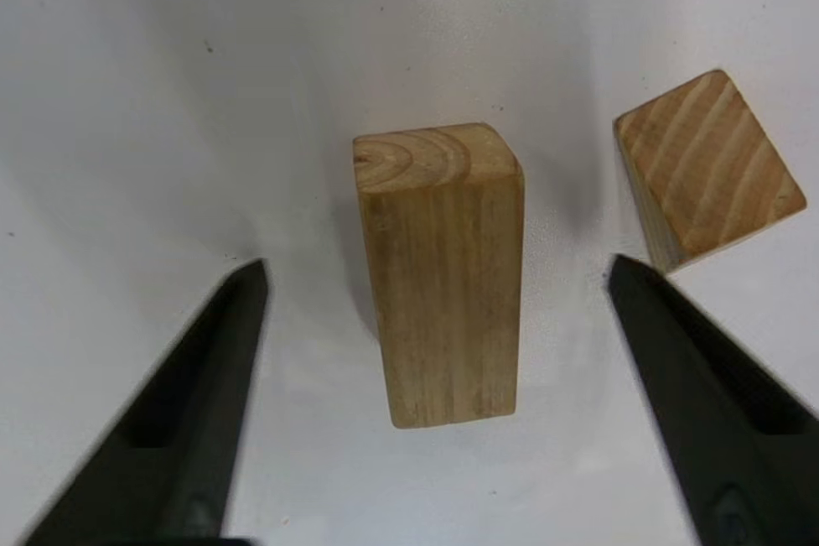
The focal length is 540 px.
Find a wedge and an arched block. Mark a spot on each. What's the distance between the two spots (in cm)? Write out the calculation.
Wedge: pixel (707, 168), depth ≈ 11.2 cm
Arched block: pixel (439, 309), depth ≈ 10.3 cm
Offset across the image ≈ 6.4 cm
Depth offset = 11.2 - 10.3 = 0.9 cm
Straight-line distance = sqrt(offset across the image^2 + depth offset^2) = sqrt(6.4^2 + 0.9^2) = 6.5 cm
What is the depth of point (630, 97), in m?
0.116
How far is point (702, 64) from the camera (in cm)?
11.3
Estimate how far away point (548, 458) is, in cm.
18.5
